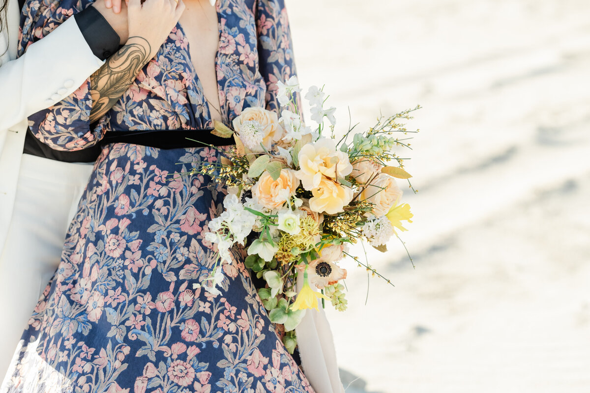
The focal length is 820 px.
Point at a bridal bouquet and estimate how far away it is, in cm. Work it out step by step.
Location: (304, 201)
Opposite edges: (271, 319), (333, 107)
Span in the image = sqrt((333 - 271)**2 + (319 - 107)**2) = 221 px
Real span ~ 41.1 cm
Depth = focal length * real span / span in the image = 820 * 41.1 / 221 = 152.5 cm
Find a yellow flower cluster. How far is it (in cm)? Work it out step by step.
Location: (298, 240)
Opposite edges: (277, 260), (316, 222)
Span in the image = sqrt((316 - 277)**2 + (260 - 222)**2) = 54 px
Real span ~ 9.9 cm
Depth = focal length * real span / span in the image = 820 * 9.9 / 54 = 150.3 cm
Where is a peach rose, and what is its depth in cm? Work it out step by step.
Location: (321, 163)
Opposite edges: (297, 171), (347, 154)
Span in the image = sqrt((347 - 297)**2 + (171 - 154)**2) = 53 px
Real span ~ 9.4 cm
Depth = focal length * real span / span in the image = 820 * 9.4 / 53 = 145.4 cm
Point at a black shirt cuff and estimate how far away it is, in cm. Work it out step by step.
Location: (97, 33)
Opposite edges: (82, 11), (111, 54)
Span in the image = sqrt((111 - 82)**2 + (54 - 11)**2) = 52 px
Real span ~ 9.9 cm
Depth = focal length * real span / span in the image = 820 * 9.9 / 52 = 156.1 cm
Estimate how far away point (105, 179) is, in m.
1.629
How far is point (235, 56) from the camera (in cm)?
174.9
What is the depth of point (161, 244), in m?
1.539
